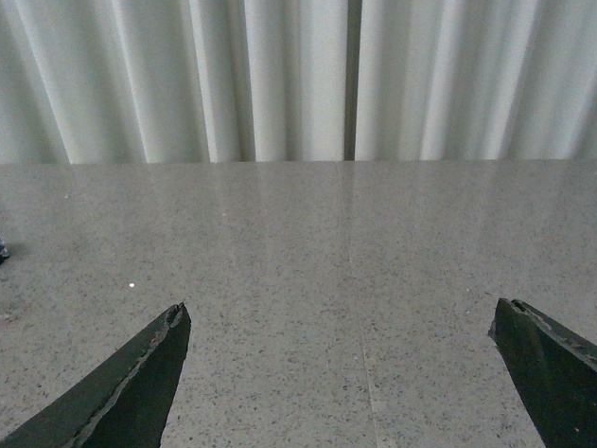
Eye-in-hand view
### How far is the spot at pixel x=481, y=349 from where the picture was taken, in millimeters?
The camera is 291 mm from the spot at pixel x=481, y=349.

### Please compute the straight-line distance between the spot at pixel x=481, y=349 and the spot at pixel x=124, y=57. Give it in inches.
I get 24.7 in.

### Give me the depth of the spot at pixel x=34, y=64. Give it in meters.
Depth: 0.610 m.

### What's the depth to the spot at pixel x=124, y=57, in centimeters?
59.2 cm.

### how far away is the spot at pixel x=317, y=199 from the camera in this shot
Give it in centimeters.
53.0 cm, roughly.

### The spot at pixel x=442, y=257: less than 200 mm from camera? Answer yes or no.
No.

